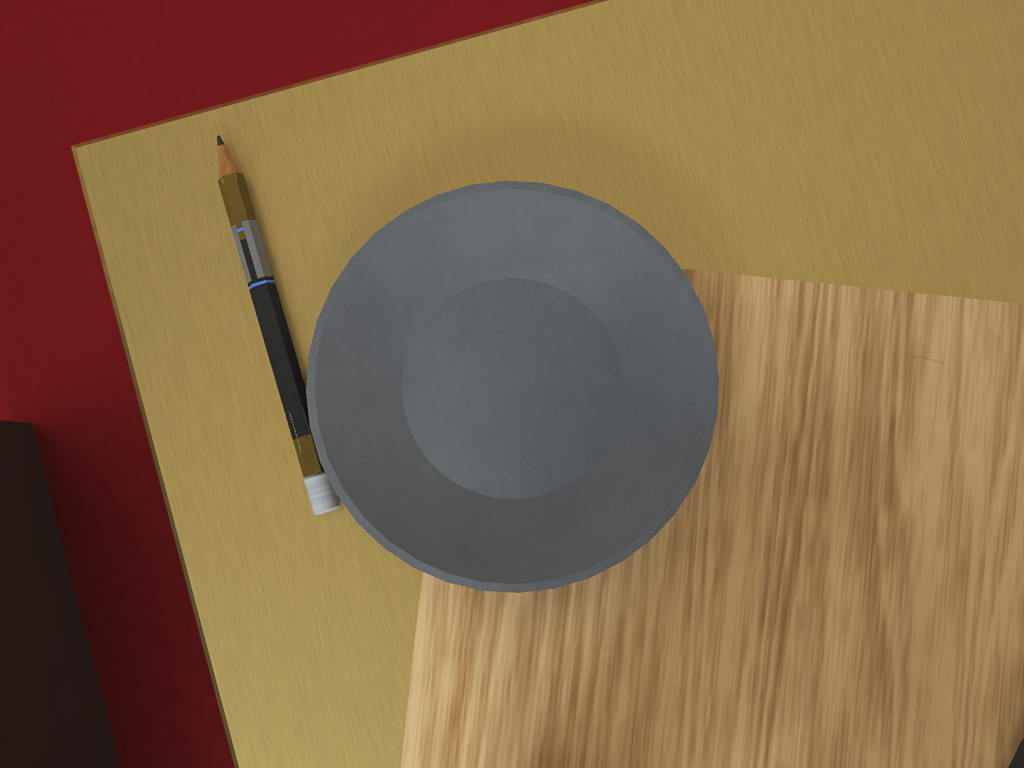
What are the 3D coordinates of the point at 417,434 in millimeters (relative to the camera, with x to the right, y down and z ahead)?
(-34, 18, 480)

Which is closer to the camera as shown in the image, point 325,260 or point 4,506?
point 325,260

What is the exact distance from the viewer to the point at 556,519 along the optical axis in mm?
473

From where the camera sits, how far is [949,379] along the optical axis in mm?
485

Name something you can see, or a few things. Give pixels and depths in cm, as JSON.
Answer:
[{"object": "pencil", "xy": [273, 328], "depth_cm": 47.8}]

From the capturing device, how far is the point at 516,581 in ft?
1.504

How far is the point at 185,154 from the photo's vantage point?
492 millimetres

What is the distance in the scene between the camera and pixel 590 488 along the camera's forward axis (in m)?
0.476

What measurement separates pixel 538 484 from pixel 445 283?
3.17 inches

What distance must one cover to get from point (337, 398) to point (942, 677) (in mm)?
240

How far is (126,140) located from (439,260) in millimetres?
127

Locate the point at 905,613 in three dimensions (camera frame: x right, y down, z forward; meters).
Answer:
(0.143, 0.083, 0.480)

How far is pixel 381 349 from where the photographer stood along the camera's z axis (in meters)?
0.477

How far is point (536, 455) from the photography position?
18.89 inches

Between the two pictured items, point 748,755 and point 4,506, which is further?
point 4,506

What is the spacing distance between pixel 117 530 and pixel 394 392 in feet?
2.960

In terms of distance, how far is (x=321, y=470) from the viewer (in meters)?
0.475

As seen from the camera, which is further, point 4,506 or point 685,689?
point 4,506
